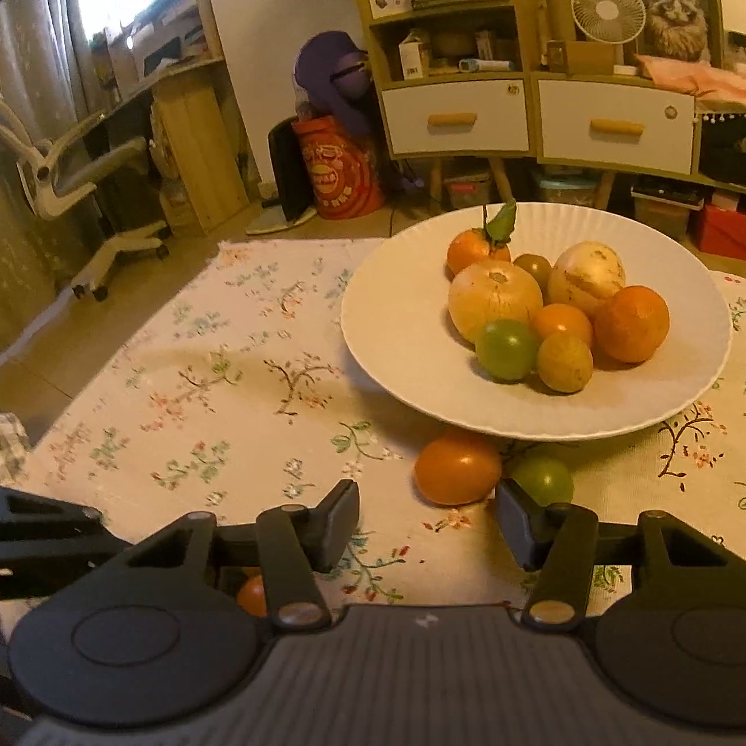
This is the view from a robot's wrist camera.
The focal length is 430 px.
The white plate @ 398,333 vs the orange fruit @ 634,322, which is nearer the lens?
the orange fruit

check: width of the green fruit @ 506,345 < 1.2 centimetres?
no

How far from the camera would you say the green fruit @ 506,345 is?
19.0 centimetres

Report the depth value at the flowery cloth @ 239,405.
24.1 centimetres

